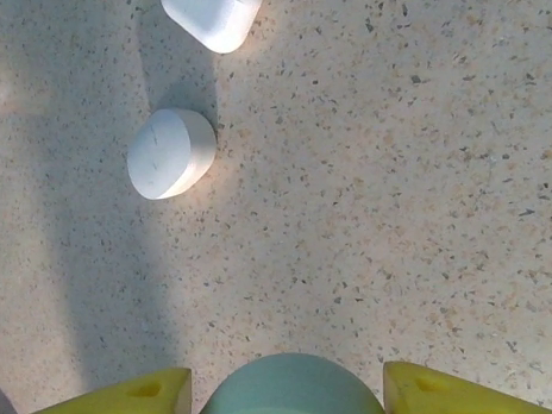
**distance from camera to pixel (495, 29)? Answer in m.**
0.171 m

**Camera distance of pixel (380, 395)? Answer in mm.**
224 mm

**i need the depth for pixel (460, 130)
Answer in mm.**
184 mm

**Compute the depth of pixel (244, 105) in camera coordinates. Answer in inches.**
9.8 in

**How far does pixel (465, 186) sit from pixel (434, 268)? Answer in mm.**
38 mm

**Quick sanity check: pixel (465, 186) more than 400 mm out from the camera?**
no

